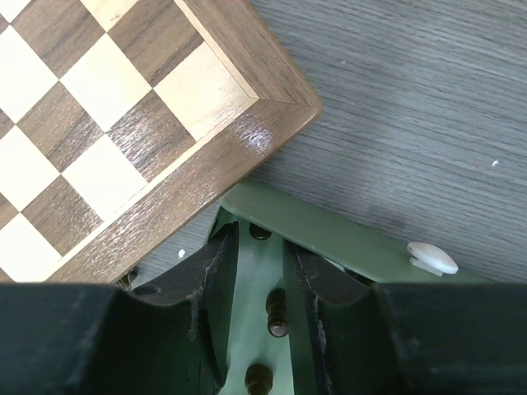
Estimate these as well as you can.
Q: Between saying the white knob is on the photo's right and saying it is on the photo's left, which is accurate, the second or the first?
A: the first
Q: Which half of the picture (right or left) would you mask so that the white knob disappears?
A: right
Q: Which way, left or right, should you tell someone standing in front of the camera and facing it to turn so the chessboard near (142, 104) is straight ahead?
A: right
Q: Scanning sideways across the image, starting from which edge, left or right, would the chessboard near (142, 104) turn up later?
A: right
